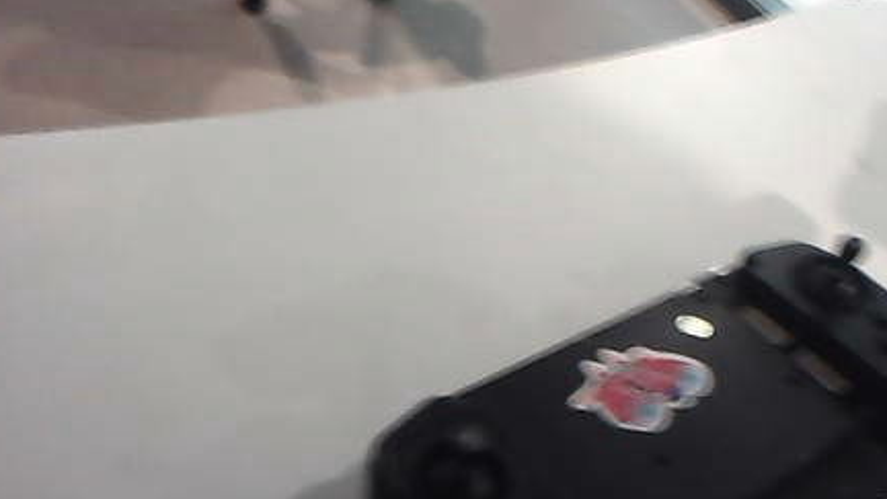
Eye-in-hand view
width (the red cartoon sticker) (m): 0.041
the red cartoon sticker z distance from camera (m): 0.323
